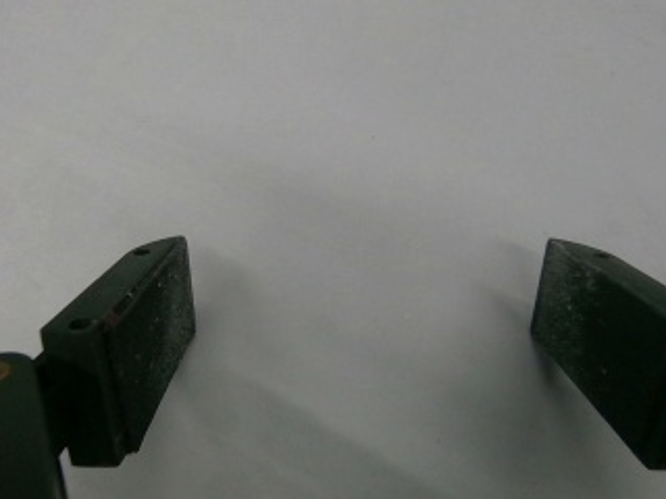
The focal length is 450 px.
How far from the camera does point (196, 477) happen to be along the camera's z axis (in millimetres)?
88

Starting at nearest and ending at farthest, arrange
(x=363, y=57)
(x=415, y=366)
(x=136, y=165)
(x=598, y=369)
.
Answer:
(x=598, y=369) → (x=415, y=366) → (x=136, y=165) → (x=363, y=57)

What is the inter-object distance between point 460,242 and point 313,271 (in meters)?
0.037

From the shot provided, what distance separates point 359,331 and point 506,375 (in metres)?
0.033

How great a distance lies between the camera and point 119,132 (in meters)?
0.125

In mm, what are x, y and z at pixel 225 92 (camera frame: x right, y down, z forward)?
(-32, -46, 133)

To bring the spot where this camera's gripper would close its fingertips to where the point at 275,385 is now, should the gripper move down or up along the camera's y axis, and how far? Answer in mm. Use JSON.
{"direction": "down", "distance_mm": 23}

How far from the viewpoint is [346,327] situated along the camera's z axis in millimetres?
102

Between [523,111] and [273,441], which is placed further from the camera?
[523,111]

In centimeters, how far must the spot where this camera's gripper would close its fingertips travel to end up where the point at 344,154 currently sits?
3.4

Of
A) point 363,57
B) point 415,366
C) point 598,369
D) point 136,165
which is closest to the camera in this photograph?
point 598,369

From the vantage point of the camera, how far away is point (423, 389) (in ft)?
0.316

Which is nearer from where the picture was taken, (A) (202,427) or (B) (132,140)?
(A) (202,427)

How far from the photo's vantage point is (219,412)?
0.305 ft

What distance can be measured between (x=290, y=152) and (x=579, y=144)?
0.267 feet

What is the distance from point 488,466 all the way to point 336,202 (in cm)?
6.8

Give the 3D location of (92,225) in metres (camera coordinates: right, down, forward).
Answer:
(-0.060, -0.006, 0.112)

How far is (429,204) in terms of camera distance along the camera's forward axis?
11.7cm

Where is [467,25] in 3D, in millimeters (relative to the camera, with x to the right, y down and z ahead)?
(44, -74, 149)

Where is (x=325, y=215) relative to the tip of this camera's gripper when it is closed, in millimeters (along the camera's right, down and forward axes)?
(-9, -15, 3)

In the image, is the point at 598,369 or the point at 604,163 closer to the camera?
the point at 598,369

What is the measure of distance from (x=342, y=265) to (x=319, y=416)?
35 mm

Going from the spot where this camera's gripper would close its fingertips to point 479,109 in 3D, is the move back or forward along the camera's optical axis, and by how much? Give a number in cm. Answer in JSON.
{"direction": "forward", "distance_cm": 2.0}

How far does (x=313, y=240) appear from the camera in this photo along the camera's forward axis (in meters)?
0.112

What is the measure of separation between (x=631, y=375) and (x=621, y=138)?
8.7 cm

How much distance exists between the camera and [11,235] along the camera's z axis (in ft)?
0.360

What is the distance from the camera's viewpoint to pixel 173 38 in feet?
0.467
